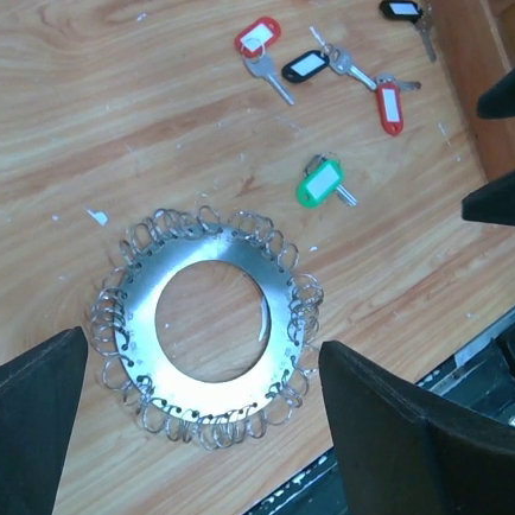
Between the green-tagged key @ (325,175) and the red-tagged key @ (264,30), which object is the closer one to the gripper's fingertips?
Answer:
green-tagged key
Looking at this image, would you say the black-tagged key @ (311,62) sits within 7.6 in of the gripper's fingertips in a direct line?
Answer:
No
